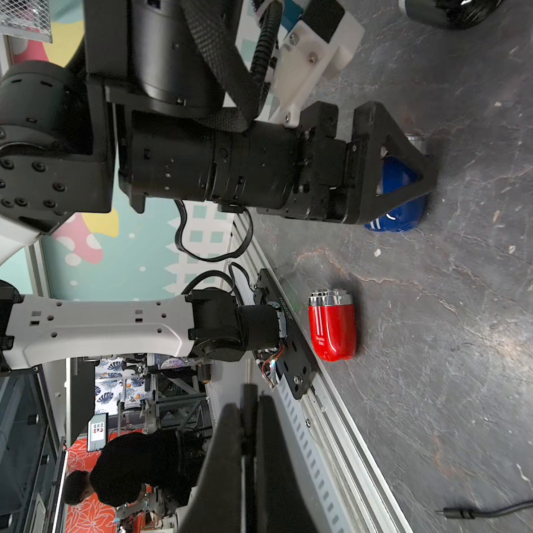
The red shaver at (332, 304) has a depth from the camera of 302 millimeters.
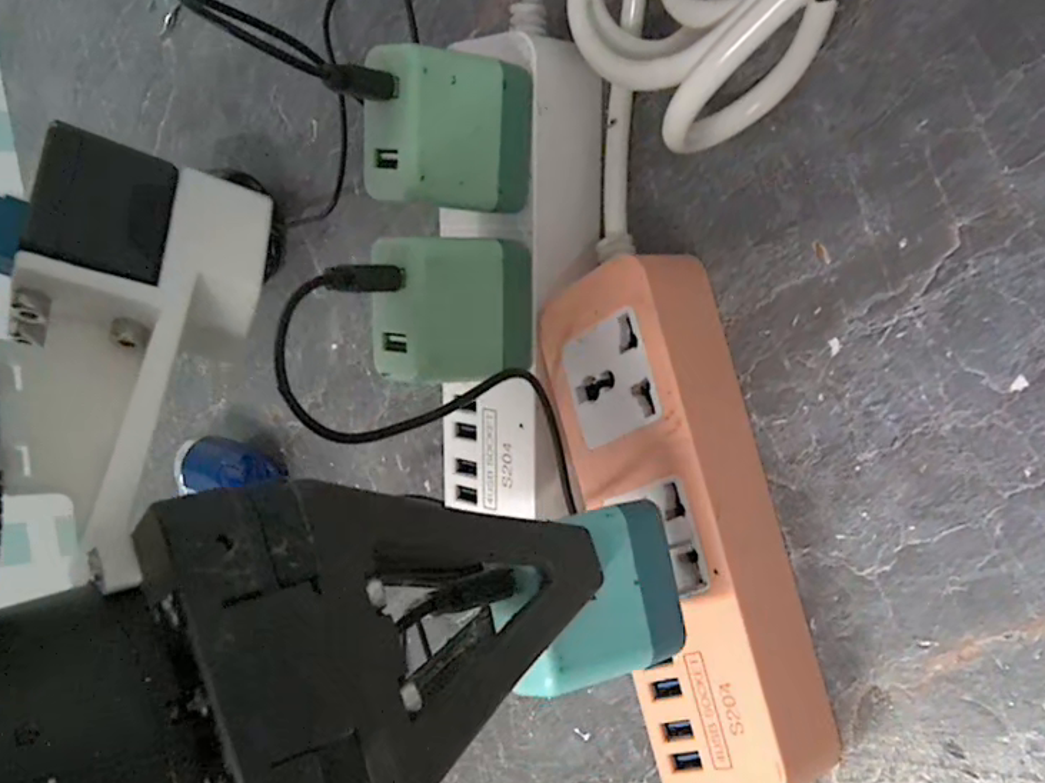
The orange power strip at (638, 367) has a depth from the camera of 291 millimeters.
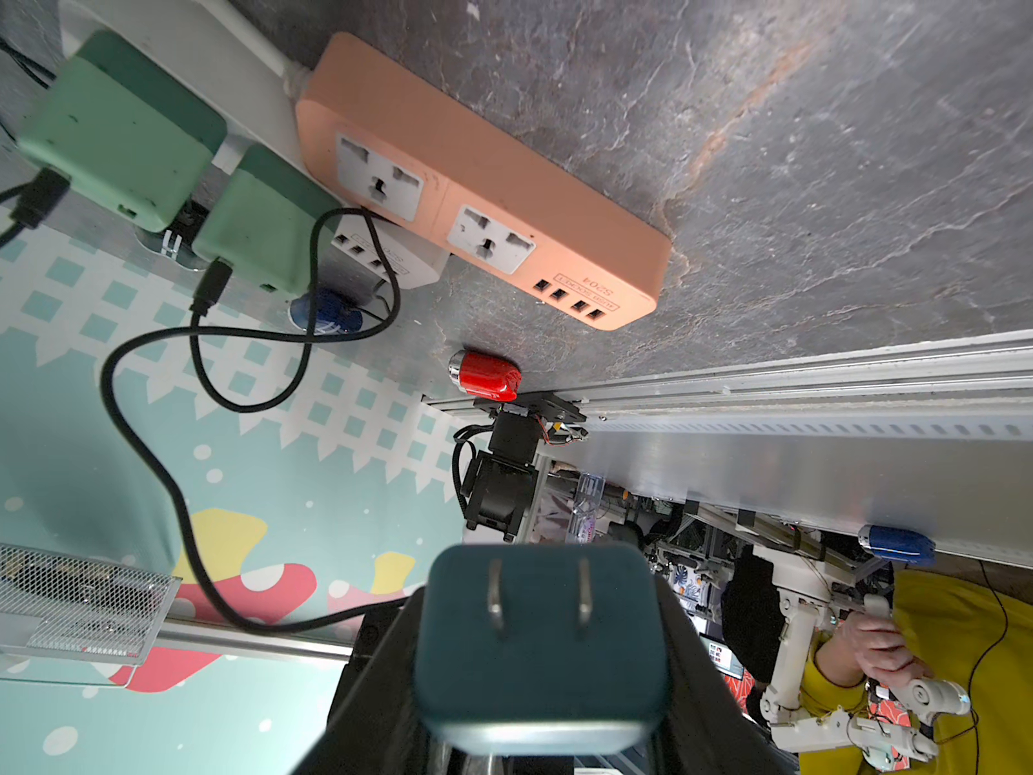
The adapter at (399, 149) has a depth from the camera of 159 millimeters.
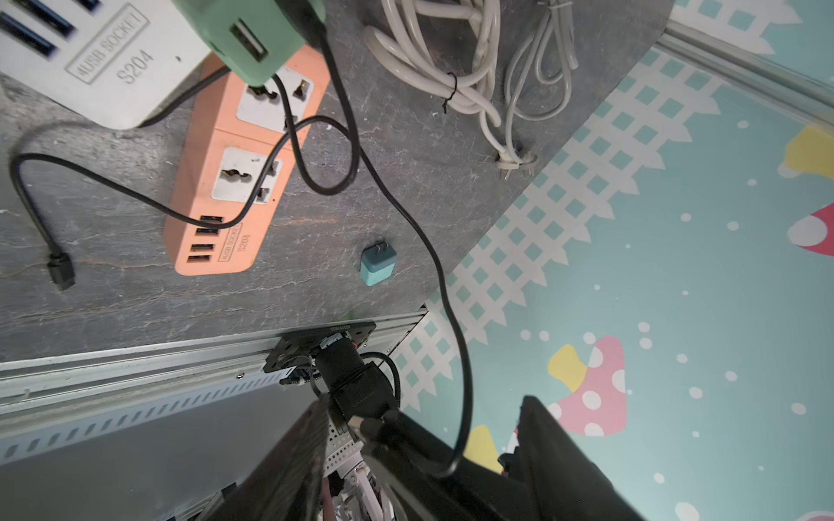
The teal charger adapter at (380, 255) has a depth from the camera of 371 millimeters.
